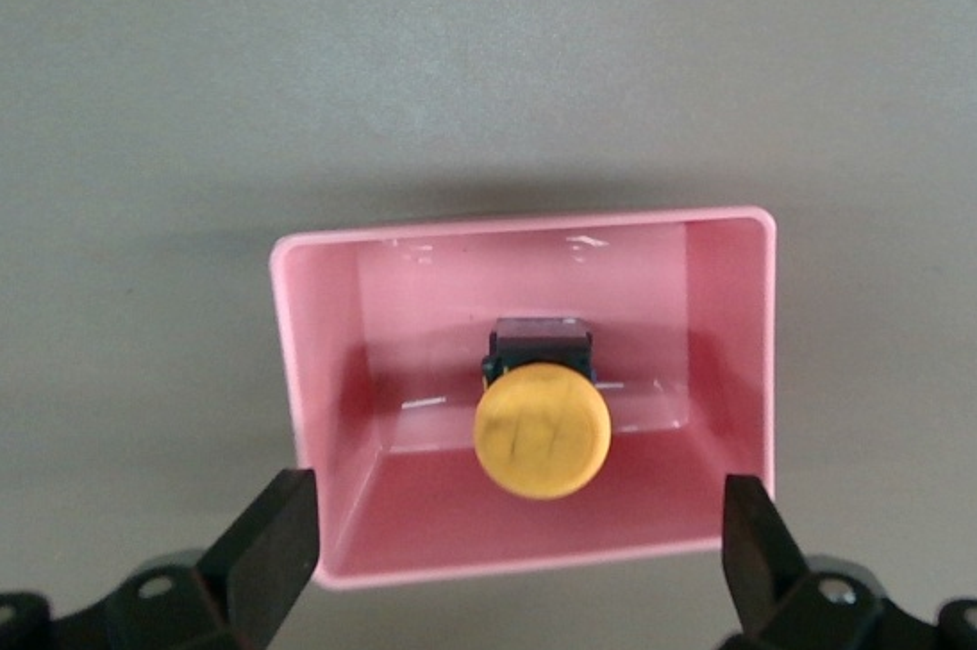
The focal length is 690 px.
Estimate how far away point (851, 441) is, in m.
0.296
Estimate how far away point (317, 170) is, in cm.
25.4
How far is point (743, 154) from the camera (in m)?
0.271
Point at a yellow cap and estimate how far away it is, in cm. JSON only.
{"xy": [542, 425], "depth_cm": 19.3}
